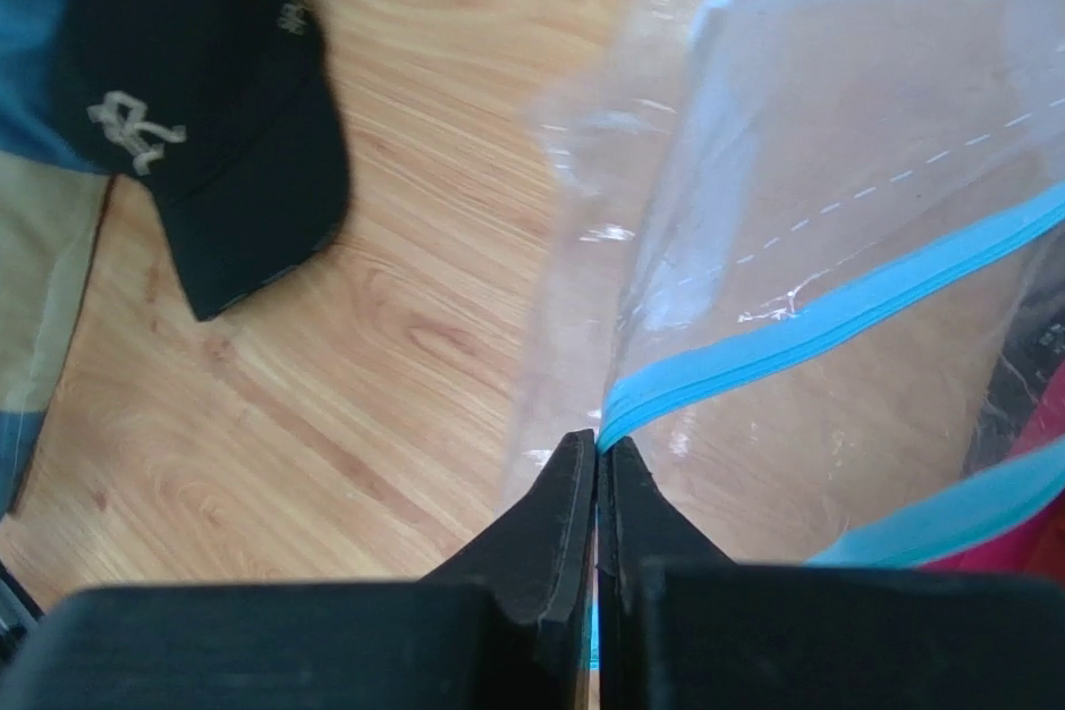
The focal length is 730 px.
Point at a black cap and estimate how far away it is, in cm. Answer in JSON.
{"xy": [192, 108], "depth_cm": 41.2}
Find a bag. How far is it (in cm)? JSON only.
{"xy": [888, 151], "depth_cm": 29.4}
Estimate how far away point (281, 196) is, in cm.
43.0
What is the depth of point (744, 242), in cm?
31.4
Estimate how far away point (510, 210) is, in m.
0.388
